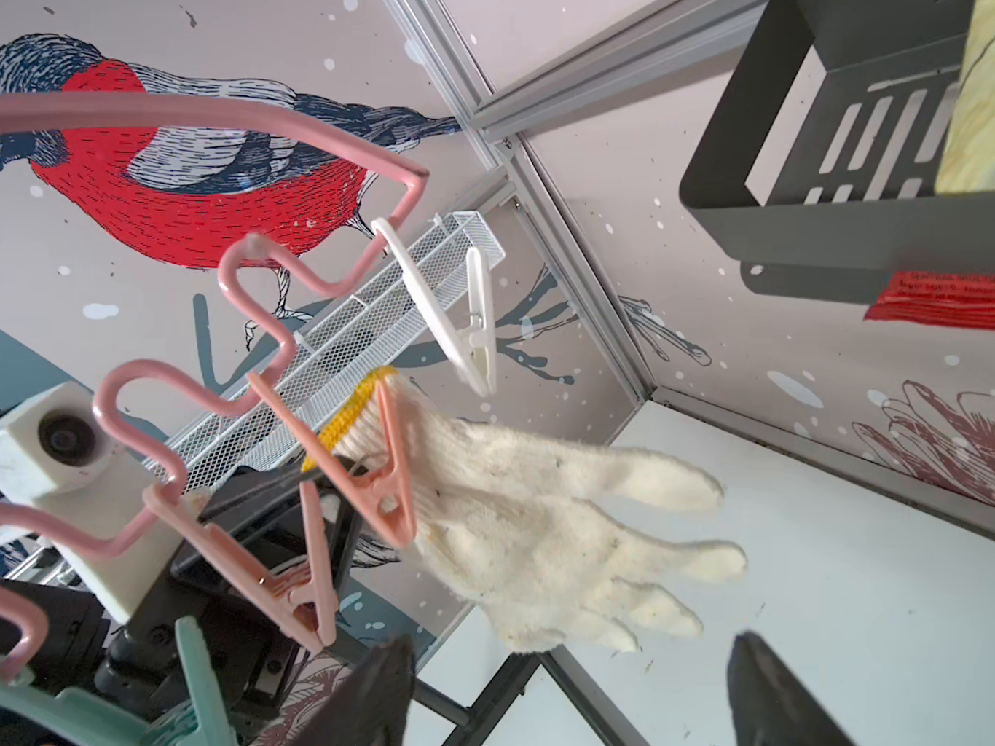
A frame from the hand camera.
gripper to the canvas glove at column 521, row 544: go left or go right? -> left
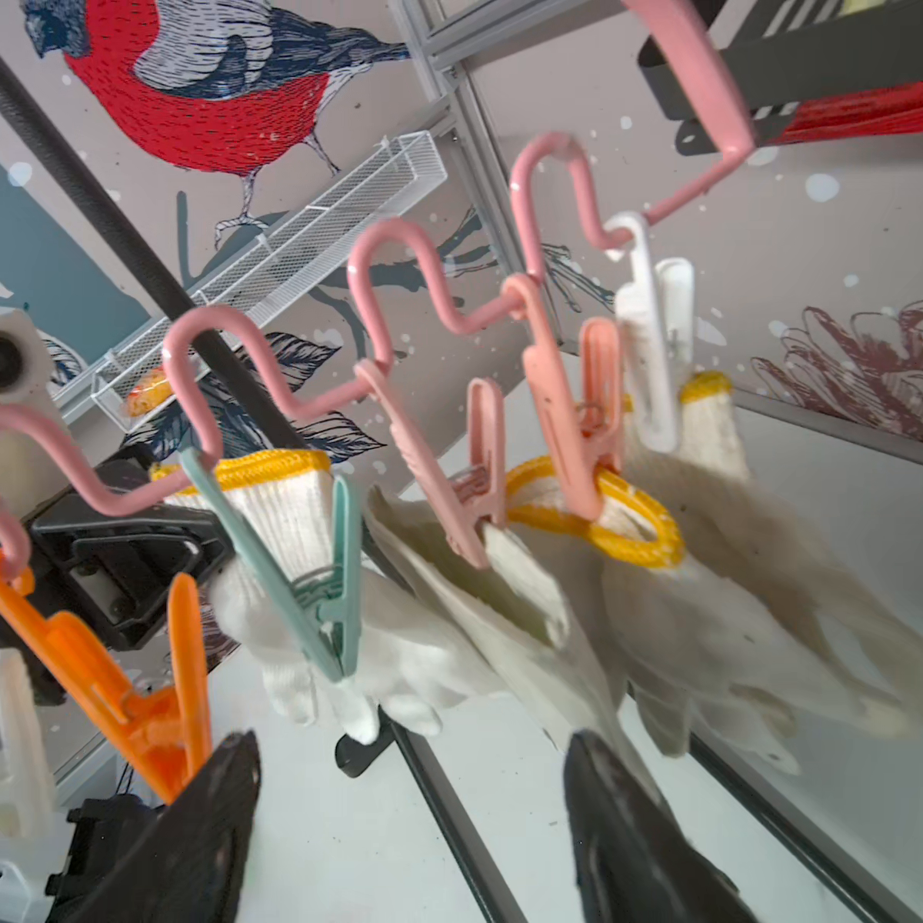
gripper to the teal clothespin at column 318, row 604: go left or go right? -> left
